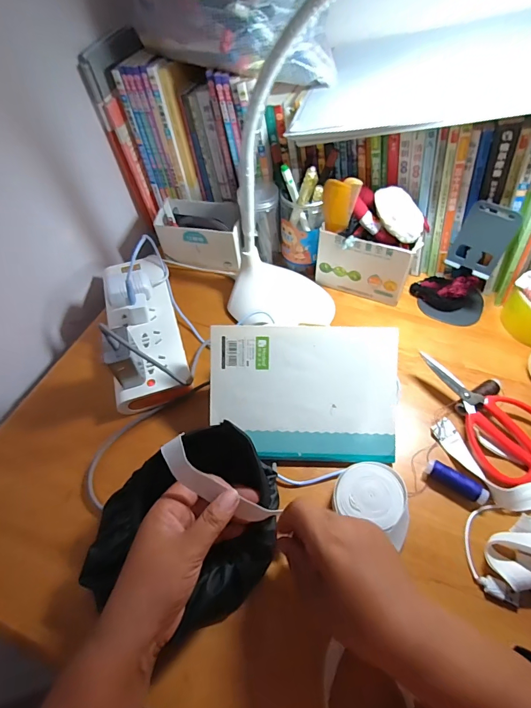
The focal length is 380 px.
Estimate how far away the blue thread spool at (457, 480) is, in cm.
38.5
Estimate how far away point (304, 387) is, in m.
0.402
